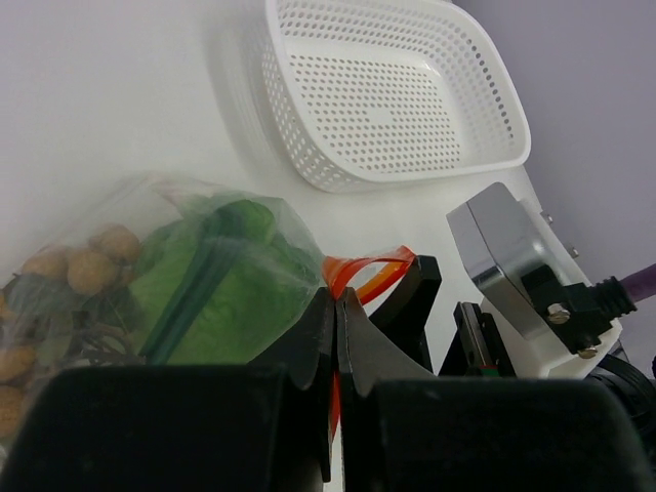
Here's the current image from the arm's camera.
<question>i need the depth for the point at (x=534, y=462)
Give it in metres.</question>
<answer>approx. 0.029 metres</answer>
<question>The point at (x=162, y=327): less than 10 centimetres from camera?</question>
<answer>no</answer>
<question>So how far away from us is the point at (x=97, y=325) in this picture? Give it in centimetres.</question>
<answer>approx. 27.1 centimetres</answer>
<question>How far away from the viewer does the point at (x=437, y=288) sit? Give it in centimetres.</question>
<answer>approx. 19.8 centimetres</answer>
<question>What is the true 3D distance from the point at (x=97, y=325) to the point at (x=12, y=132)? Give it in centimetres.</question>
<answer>approx. 17.1 centimetres</answer>
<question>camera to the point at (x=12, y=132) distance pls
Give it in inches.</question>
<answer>approx. 12.1 inches</answer>
